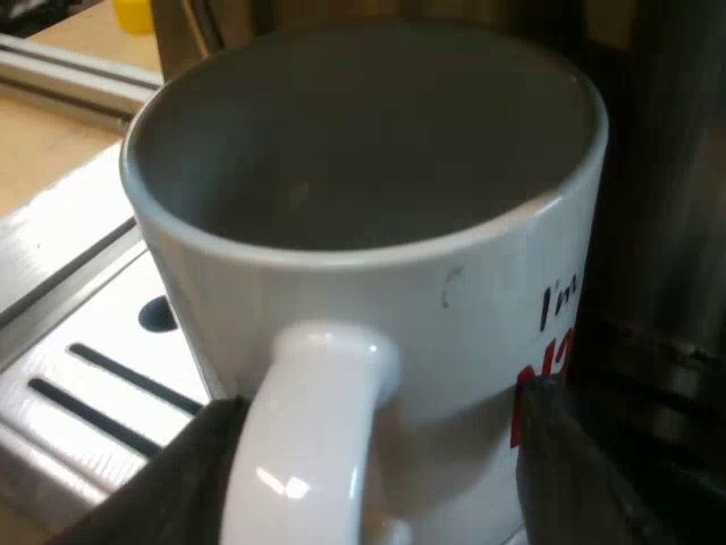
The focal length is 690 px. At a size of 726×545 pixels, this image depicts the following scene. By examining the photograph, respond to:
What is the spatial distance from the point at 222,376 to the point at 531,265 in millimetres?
57

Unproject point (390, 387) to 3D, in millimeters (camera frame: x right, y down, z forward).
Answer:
(3, 16, 109)

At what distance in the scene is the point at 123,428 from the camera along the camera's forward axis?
190mm

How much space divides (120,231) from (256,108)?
0.364 ft

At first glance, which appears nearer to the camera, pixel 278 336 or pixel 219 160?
pixel 278 336

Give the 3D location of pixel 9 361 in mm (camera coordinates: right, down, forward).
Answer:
(-109, 23, 210)

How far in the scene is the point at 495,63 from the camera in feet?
0.522

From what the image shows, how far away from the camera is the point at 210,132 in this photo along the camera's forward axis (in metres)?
0.156

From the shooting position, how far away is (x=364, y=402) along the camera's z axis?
0.097 metres

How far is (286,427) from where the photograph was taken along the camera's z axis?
9.1 centimetres

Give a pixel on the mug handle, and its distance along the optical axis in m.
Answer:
[305,432], 0.091 m

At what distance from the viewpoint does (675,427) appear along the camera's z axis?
18.4 centimetres

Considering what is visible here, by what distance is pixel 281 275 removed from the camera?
0.325 feet

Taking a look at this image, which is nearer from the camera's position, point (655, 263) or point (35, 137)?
point (655, 263)

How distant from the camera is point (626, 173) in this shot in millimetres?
172

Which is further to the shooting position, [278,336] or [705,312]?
[705,312]

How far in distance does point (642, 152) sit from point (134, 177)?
0.116 metres

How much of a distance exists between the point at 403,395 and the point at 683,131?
9.6 cm
